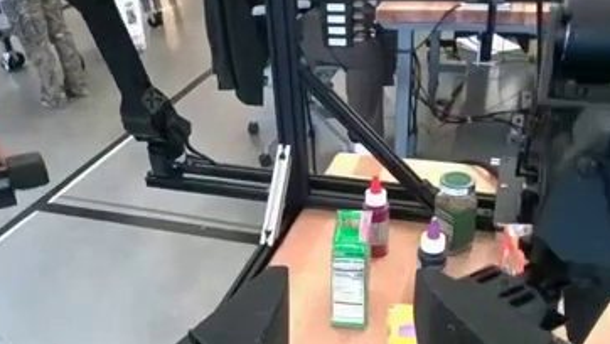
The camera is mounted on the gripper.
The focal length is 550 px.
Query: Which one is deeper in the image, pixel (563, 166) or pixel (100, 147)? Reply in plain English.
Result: Pixel (100, 147), by depth.
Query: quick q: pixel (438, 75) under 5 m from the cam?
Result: yes
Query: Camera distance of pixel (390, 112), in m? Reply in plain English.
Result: That's 2.46 m.
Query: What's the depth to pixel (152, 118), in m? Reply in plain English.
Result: 0.89 m, roughly.
